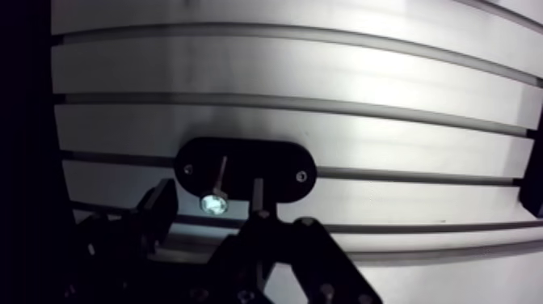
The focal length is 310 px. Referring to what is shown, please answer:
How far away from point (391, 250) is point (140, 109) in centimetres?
24.3

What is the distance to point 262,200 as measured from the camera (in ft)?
0.496

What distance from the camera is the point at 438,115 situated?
0.713ft

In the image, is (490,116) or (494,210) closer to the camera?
(490,116)

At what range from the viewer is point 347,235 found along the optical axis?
252 mm

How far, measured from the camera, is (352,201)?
239mm

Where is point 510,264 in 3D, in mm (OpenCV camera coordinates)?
(275, 118, 257)

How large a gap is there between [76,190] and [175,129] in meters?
0.119

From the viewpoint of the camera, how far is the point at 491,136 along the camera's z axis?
217 mm

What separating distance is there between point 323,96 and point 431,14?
0.344 feet

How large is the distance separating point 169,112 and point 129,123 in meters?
0.035

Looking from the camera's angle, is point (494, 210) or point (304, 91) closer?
point (304, 91)

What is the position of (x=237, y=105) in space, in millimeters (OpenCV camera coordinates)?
(-22, -39, 217)

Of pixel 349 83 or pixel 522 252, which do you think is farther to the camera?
pixel 522 252

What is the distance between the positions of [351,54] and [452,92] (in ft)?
0.289

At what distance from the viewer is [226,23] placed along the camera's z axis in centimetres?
19.7

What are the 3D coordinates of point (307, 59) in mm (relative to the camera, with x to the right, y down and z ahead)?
(27, -69, 202)

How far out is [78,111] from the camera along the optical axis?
216 mm

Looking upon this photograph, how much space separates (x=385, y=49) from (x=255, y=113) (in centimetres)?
10.4

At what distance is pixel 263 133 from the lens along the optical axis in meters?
0.221

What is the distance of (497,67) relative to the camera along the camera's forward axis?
0.201 m
